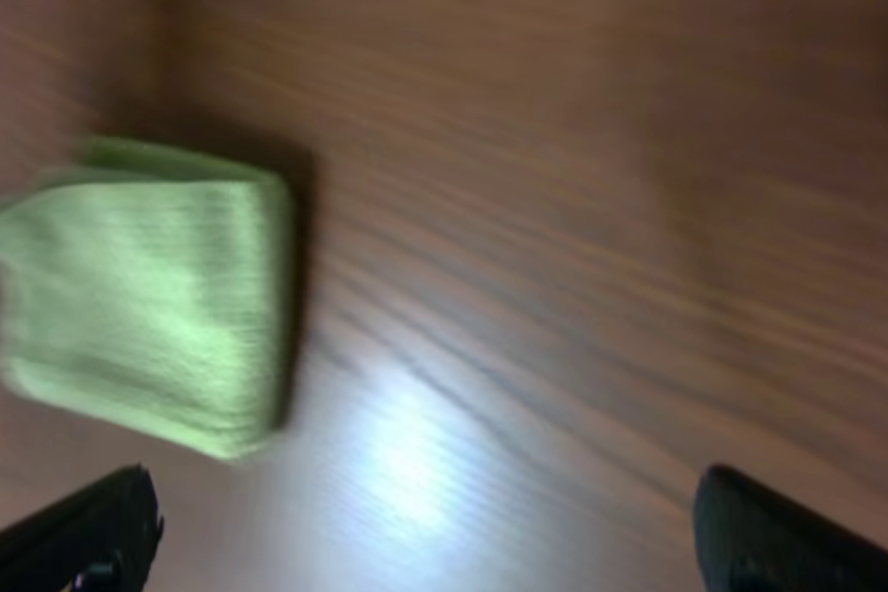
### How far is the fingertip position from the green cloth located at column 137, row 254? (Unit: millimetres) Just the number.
208

